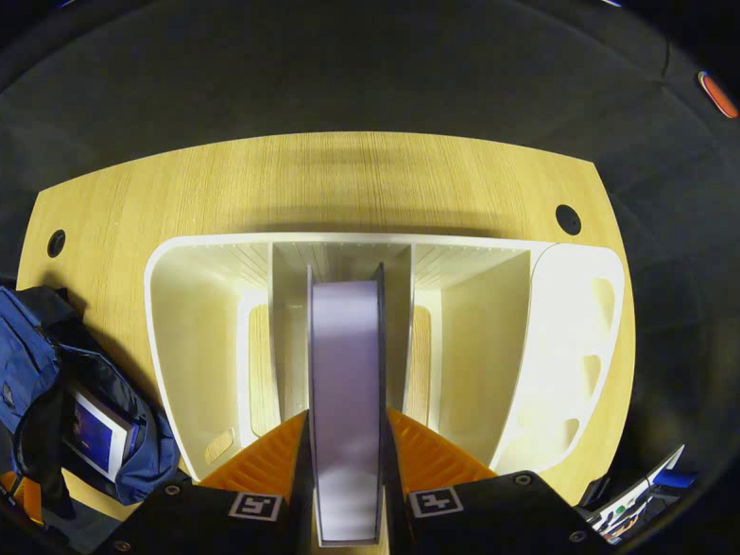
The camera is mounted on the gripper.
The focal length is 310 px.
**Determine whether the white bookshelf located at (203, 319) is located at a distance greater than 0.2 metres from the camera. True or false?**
True

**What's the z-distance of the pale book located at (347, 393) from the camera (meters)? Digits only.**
0.123

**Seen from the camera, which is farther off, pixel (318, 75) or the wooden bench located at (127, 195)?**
wooden bench located at (127, 195)

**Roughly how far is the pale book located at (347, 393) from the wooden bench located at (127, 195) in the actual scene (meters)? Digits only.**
0.460

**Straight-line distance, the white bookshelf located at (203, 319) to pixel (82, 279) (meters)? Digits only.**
0.293

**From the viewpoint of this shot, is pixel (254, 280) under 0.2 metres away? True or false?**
False

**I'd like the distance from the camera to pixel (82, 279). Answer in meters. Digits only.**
0.302

